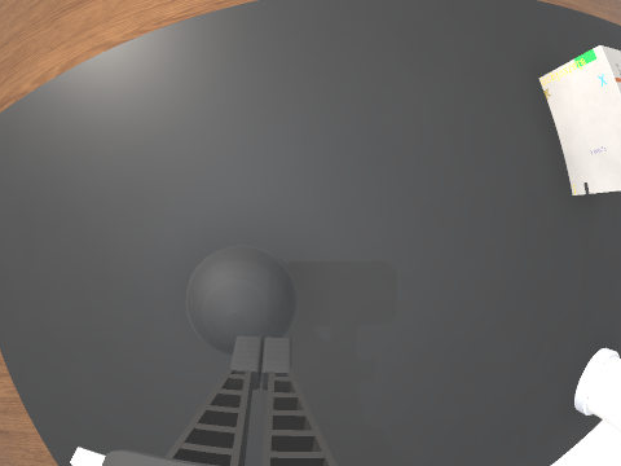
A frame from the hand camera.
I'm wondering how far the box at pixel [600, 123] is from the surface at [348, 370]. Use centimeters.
31.5 centimeters.
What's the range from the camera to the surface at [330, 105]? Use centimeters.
21.9 centimeters.
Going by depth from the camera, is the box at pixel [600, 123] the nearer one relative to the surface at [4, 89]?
Yes.
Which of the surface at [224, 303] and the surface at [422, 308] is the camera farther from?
The surface at [422, 308].
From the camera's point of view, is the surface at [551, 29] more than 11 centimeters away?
Yes.
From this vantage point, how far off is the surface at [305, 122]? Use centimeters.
21.7 centimeters.
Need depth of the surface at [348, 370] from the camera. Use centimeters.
22.3 centimeters.
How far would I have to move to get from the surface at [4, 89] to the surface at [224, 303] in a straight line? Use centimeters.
183.7 centimeters.
